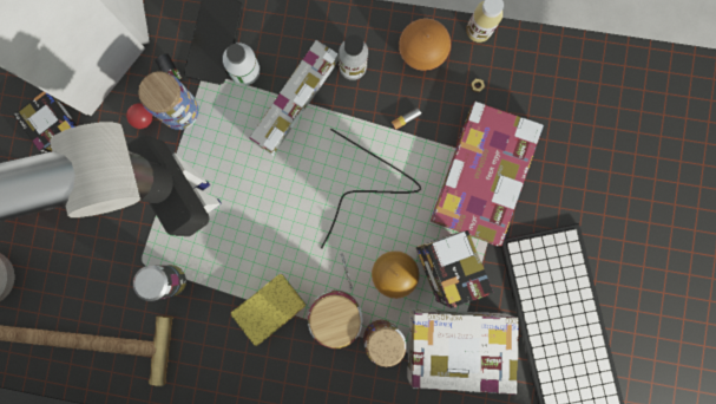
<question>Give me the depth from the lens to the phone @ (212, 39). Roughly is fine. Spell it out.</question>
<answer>One hundred nineteen centimetres.</answer>
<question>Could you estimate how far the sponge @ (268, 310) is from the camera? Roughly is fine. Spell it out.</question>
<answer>One hundred thirteen centimetres.</answer>
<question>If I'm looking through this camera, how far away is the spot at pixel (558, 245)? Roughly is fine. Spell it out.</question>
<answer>One hundred seventeen centimetres.</answer>
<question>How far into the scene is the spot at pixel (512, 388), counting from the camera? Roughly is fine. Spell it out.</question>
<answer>One hundred eight centimetres.</answer>
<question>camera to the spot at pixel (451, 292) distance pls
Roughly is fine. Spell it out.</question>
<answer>One hundred one centimetres.</answer>
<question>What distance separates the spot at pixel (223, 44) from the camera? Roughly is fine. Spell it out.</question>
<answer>One hundred nineteen centimetres.</answer>
